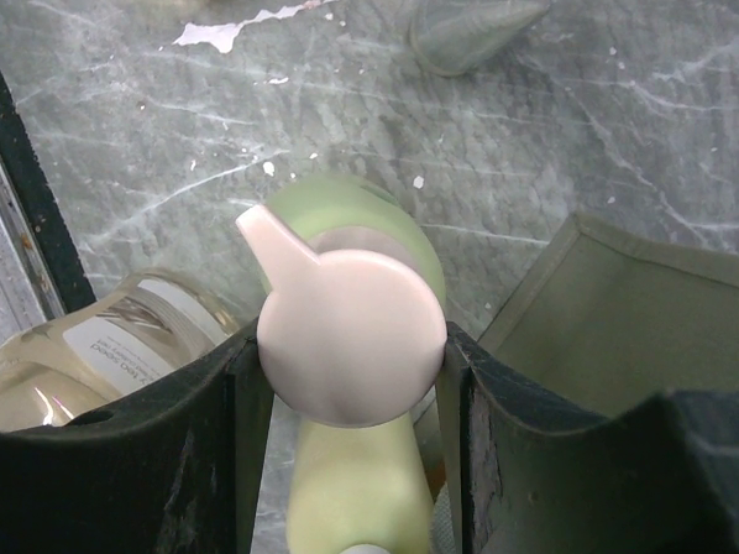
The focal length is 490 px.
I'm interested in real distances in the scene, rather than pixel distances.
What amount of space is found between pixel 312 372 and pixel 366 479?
13.1 cm

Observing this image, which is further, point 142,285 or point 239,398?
point 142,285

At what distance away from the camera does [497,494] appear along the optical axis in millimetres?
77

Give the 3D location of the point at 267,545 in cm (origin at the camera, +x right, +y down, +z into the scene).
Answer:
(-7.8, 20.7, 37.6)

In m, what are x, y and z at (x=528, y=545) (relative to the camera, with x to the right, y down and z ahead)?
(0.022, 0.037, 0.067)

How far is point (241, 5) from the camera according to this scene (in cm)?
28.0

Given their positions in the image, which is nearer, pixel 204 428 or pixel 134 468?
pixel 134 468

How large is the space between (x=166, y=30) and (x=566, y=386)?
30.5 centimetres

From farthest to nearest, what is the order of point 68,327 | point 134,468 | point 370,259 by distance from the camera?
point 68,327 → point 370,259 → point 134,468

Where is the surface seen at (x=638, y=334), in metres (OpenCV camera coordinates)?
(0.130, 0.028, 0.231)

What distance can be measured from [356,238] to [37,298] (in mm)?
287

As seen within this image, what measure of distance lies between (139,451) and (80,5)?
30.8 centimetres

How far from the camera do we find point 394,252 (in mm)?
125

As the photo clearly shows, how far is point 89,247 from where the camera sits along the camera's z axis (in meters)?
0.31

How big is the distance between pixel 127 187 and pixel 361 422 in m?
0.25

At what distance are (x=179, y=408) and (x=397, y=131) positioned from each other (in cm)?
25.4

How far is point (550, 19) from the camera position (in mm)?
290

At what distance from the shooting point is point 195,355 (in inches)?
10.05

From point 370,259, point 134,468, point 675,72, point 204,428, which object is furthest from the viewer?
point 675,72

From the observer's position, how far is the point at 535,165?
31.2 centimetres

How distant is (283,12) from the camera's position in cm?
28.2

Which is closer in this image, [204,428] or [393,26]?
[204,428]

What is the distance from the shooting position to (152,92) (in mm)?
290
